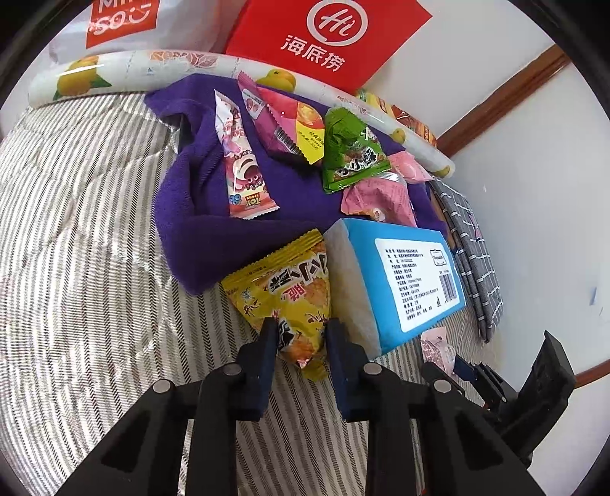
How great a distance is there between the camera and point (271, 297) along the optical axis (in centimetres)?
13.0

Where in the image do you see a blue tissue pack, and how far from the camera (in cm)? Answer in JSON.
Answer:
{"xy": [397, 274], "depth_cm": 14.5}

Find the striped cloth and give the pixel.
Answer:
(76, 229)

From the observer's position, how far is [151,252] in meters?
0.130

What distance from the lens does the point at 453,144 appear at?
572 mm

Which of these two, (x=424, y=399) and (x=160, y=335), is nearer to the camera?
(x=424, y=399)

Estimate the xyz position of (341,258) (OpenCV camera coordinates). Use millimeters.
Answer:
(25, -4, 143)

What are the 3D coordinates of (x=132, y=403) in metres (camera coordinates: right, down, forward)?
(-0.094, 0.077, 0.088)

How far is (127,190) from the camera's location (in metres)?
0.133

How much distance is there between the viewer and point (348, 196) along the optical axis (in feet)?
0.753

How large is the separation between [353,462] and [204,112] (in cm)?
31.9

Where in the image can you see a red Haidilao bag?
(328, 38)

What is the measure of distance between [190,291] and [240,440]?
9.8cm

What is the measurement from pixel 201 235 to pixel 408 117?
22.73 inches

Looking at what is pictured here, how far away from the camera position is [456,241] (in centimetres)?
36.5

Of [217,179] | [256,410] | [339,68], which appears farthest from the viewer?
[339,68]

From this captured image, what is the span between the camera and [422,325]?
14.3 centimetres

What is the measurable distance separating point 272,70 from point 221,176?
0.168 meters

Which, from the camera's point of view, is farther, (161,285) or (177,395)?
(161,285)

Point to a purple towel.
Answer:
(214, 213)

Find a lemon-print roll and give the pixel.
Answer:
[126, 69]

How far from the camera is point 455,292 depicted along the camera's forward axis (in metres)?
0.188

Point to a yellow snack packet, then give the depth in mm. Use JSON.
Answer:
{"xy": [289, 289], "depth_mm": 128}
